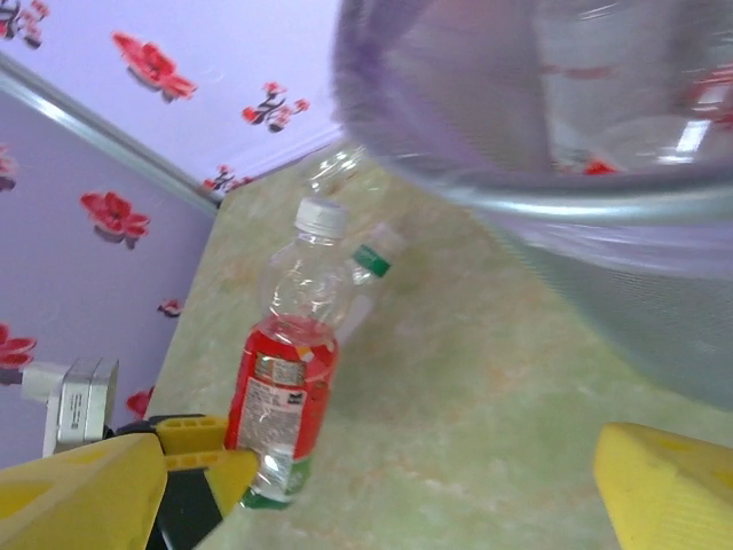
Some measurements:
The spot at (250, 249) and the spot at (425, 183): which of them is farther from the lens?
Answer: The spot at (250, 249).
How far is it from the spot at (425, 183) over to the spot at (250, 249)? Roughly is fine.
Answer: 0.64 metres.
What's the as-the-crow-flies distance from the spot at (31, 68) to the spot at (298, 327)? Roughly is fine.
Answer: 0.70 metres.
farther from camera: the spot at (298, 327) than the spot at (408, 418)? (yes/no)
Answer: No.
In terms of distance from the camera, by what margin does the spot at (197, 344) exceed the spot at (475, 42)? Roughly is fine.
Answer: 0.45 metres.
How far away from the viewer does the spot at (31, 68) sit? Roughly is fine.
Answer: 0.67 metres.
